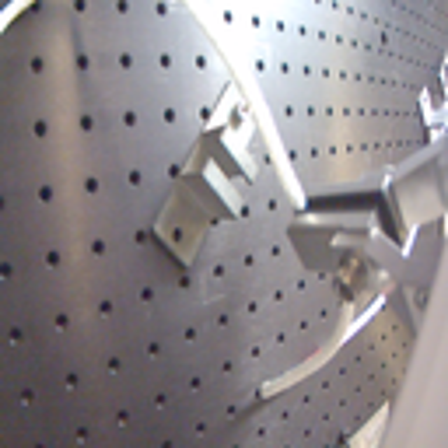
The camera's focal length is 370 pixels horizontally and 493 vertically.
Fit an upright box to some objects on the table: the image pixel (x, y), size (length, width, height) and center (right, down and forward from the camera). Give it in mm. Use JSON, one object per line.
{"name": "silver metal bracket", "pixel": [204, 194], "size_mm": [87, 31, 29], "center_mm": [-3, -23, 211]}

